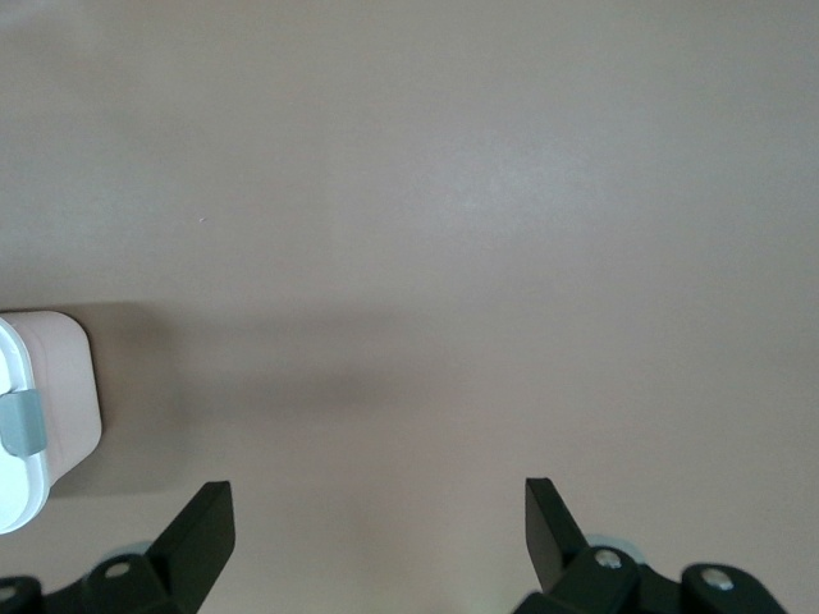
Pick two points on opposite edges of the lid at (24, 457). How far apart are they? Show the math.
Physical size ≈ 18.3 cm
Opposite edges: (24, 347), (24, 523)
Size in the image = 523 - 347 = 176 px
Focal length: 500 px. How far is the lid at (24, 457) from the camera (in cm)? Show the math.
Depth = focal length × physical size / size in the image = 500 × 18.3 / 176 = 52.0 cm
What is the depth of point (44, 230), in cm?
61.1
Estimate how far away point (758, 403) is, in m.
0.624
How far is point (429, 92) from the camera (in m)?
0.578
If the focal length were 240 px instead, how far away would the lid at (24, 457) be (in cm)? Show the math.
Depth = focal length × physical size / size in the image = 240 × 18.3 / 176 = 25.0 cm
